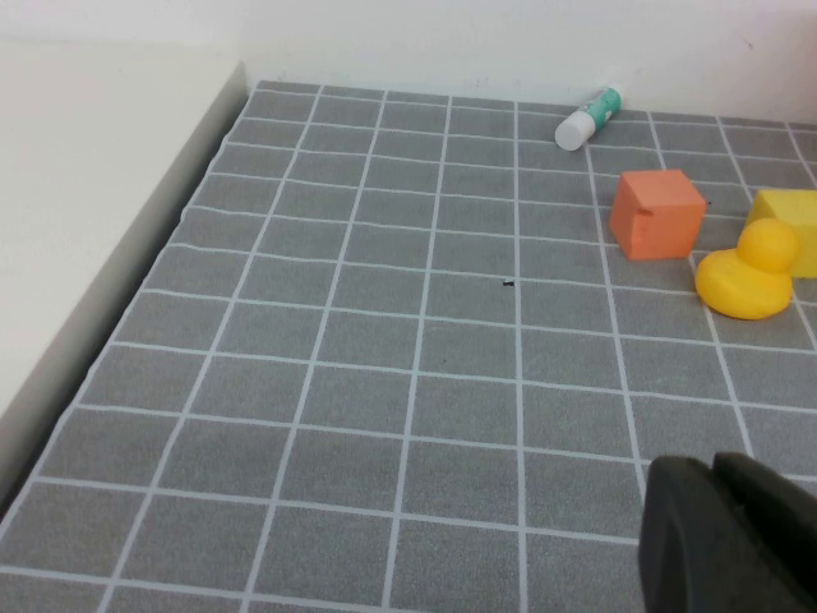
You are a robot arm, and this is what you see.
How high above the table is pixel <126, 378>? It's 0 mm up.
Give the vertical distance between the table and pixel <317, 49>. Its height is 29 mm.
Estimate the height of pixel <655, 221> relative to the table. It's 26 mm up.
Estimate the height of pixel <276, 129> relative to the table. Its height is 0 mm.
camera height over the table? It's 263 mm up.
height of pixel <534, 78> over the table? It's 19 mm up.
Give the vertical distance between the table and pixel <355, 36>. It's 40 mm up.
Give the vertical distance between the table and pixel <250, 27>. It's 42 mm up.
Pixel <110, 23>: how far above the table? Its height is 36 mm.
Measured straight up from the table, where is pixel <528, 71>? It's 24 mm up.
